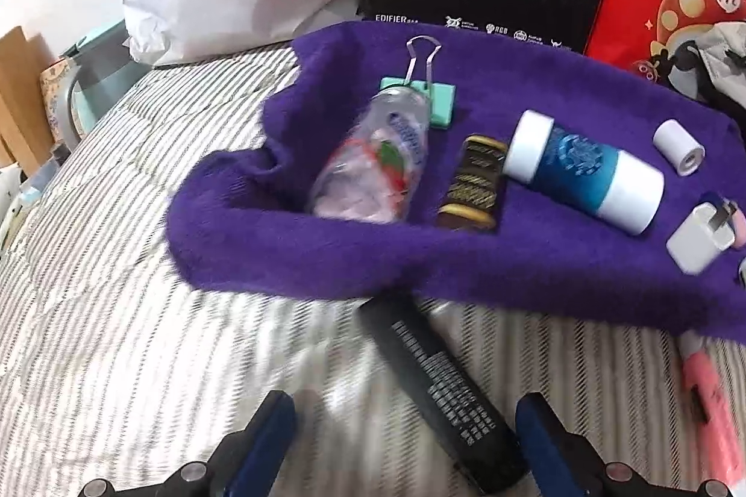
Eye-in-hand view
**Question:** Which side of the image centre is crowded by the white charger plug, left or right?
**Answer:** Right

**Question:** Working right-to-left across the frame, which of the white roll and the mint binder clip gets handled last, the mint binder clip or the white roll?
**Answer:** The mint binder clip

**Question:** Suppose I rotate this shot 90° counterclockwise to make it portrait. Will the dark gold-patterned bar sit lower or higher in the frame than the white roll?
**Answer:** Lower

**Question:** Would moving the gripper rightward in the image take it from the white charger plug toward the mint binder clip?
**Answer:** No

